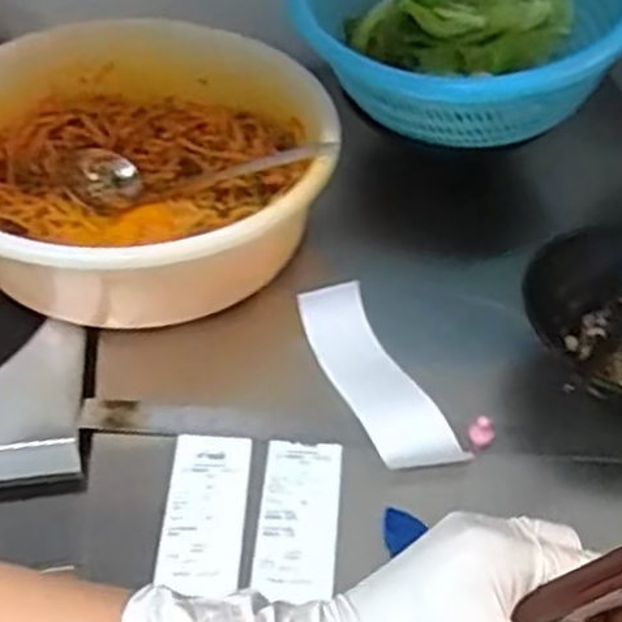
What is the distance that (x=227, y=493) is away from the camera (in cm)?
65.1

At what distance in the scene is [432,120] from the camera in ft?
2.608

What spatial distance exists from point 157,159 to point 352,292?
270 mm

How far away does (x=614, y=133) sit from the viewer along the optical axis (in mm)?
994

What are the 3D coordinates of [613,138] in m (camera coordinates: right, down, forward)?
(0.362, -0.206, 0.999)

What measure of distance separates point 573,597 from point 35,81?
2.518 feet

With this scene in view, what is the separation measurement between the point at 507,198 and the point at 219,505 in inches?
23.11

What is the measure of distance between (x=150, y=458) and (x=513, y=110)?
1.525 ft

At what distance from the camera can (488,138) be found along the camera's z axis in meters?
0.818

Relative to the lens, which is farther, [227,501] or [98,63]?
[98,63]

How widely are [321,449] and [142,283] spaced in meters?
0.210

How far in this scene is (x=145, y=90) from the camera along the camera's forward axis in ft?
3.092

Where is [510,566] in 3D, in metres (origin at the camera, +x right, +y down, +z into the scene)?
(0.070, 0.090, 0.296)

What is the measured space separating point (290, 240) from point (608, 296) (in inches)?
11.39

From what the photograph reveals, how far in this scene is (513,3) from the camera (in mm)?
906

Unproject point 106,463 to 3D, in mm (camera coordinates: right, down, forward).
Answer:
(-185, 140, 810)

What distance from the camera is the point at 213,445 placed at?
2.210 ft

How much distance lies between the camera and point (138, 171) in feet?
2.924

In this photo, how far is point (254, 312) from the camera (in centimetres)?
79.8
